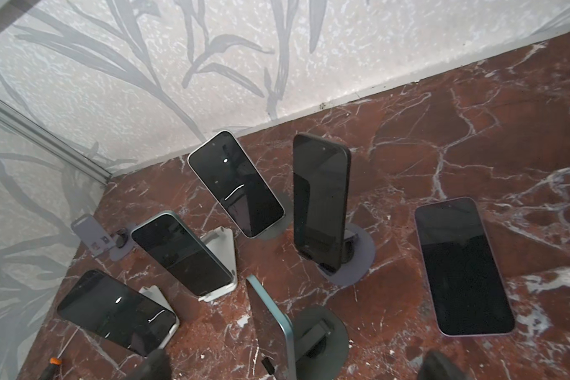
**Question:** Seen from the camera, which direction should I sweep my arm to get from the phone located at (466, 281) over to the marble: right or left?
(a) right
(b) left
**Answer:** a

**Question:** Going by the picture, should the phone be shifted left or right to make it more off-centre?
(a) left
(b) right
**Answer:** b

